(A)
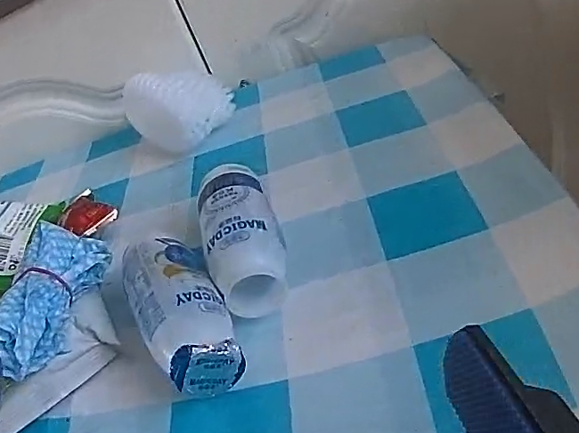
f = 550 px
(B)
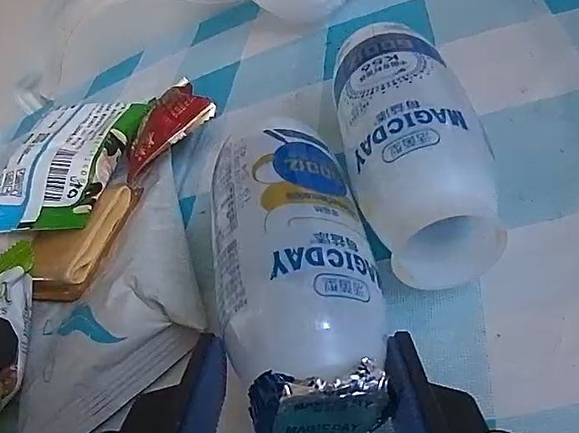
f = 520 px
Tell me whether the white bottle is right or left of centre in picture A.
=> left
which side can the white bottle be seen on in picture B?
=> right
